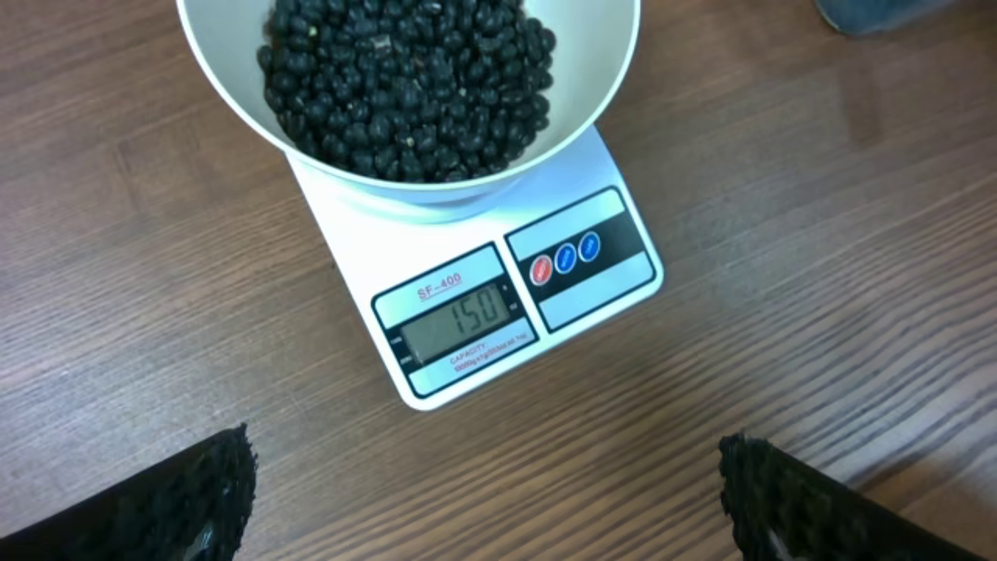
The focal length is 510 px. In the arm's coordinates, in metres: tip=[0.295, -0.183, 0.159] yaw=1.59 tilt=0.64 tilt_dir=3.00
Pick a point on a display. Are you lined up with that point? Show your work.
Display: pixel (475, 312)
Spot straight below the gripper: (460, 402)
Gap right in the image: about 0.007 m
Gap up in the image: about 0.045 m
Image right, in the arm's axes = (cos(yaw), sin(yaw)) = (cos(1.59), sin(1.59)) = (-0.019, 1.000)
Image up, in the arm's axes = (-sin(yaw), cos(yaw)) = (-1.000, -0.019)
Move = gap right * image right + gap up * image up = 0.007 * (-0.019, 1.000) + 0.045 * (-1.000, -0.019) = (-0.045, 0.006) m
New position = tip + move = (0.295, -0.183) + (-0.045, 0.006) = (0.250, -0.177) m
Length of the move = sqrt((-0.045)^2 + 0.006^2) = 0.045 m
Lined up (within 0.02 m)? 0.045 >= 0.02, so no
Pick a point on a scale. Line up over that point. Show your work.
Scale: pixel (489, 285)
Spot straight below the gripper: (460, 402)
Gap right in the image: about 0.013 m
Gap up in the image: about 0.059 m
Image right, in the arm's axes = (cos(yaw), sin(yaw)) = (cos(1.59), sin(1.59)) = (-0.019, 1.000)
Image up, in the arm's axes = (-sin(yaw), cos(yaw)) = (-1.000, -0.019)
Move = gap right * image right + gap up * image up = 0.013 * (-0.019, 1.000) + 0.059 * (-1.000, -0.019) = (-0.059, 0.012) m
New position = tip + move = (0.295, -0.183) + (-0.059, 0.012) = (0.236, -0.171) m
Length of the move = sqrt((-0.059)^2 + 0.012^2) = 0.060 m
Lined up before the move (within 0.02 m)? 0.060 >= 0.02, so no
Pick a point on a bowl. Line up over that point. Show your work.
Bowl: pixel (594, 24)
Spot straight below the gripper: (460, 402)
Gap right in the image: about 0.054 m
Gap up in the image: about 0.169 m
Image right, in the arm's axes = (cos(yaw), sin(yaw)) = (cos(1.59), sin(1.59)) = (-0.019, 1.000)
Image up, in the arm's axes = (-sin(yaw), cos(yaw)) = (-1.000, -0.019)
Move = gap right * image right + gap up * image up = 0.054 * (-0.019, 1.000) + 0.169 * (-1.000, -0.019) = (-0.170, 0.051) m
New position = tip + move = (0.295, -0.183) + (-0.170, 0.051) = (0.125, -0.132) m
Length of the move = sqrt((-0.170)^2 + 0.051^2) = 0.177 m
Lined up before the move (within 0.02 m)? 0.177 >= 0.02, so no
